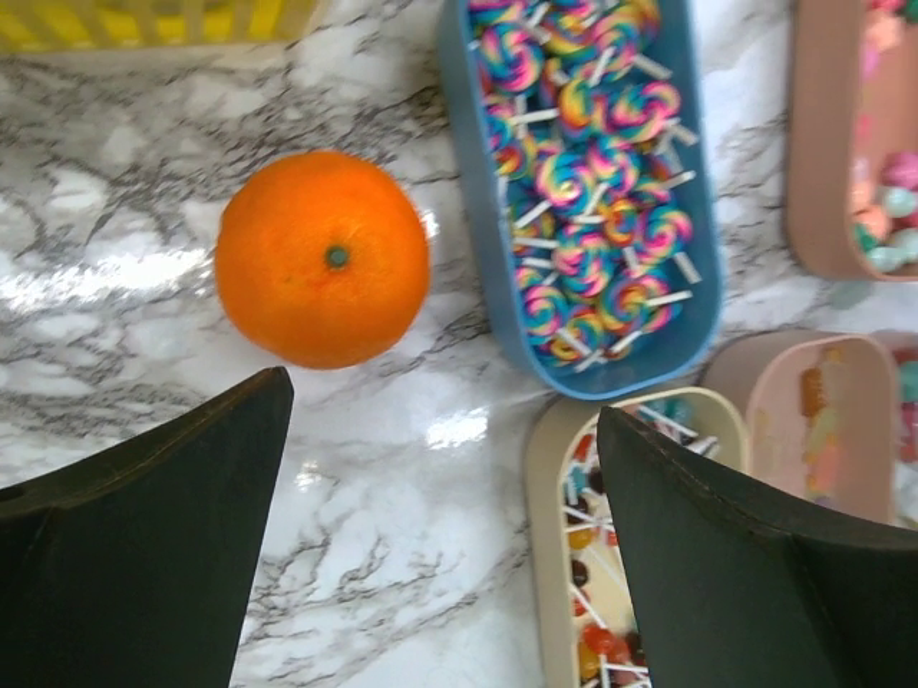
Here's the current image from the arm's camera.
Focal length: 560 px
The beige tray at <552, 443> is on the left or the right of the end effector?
right
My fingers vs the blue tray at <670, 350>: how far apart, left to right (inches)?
right by 4.1 in
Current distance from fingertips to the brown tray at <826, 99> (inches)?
approximately 10.6 in
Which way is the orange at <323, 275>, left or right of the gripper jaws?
left
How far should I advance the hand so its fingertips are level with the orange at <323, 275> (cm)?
approximately 4.6 cm
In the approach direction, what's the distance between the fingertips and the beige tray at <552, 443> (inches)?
approximately 1.9 in
